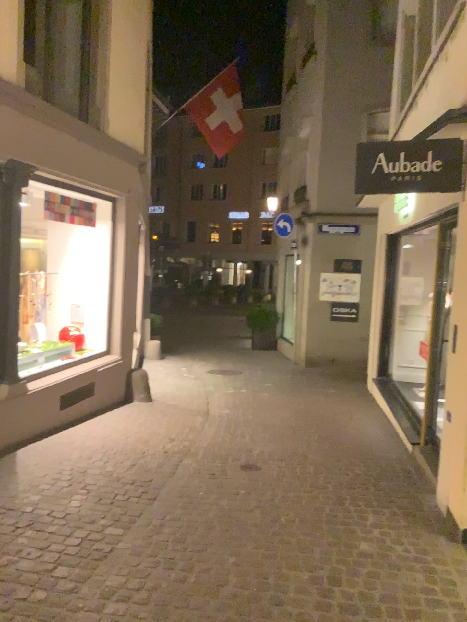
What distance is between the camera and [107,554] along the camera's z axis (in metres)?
3.00

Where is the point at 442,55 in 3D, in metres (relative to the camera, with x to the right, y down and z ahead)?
(1.76, -2.09, 4.38)

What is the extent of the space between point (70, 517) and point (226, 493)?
117 cm

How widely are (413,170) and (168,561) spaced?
299cm

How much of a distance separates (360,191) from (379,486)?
233cm

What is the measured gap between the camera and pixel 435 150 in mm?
3656

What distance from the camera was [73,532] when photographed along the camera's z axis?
323 centimetres

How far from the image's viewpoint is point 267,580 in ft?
9.12

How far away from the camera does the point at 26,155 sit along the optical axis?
4.52 metres

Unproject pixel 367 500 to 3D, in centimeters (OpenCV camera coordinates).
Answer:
(101, 147, 390)

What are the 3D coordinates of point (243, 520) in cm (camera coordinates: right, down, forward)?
(7, 146, 352)

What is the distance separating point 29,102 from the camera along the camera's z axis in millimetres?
4492

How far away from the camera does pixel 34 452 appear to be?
4.67 m

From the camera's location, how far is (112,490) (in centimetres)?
392

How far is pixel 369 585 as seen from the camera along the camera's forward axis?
9.07 feet
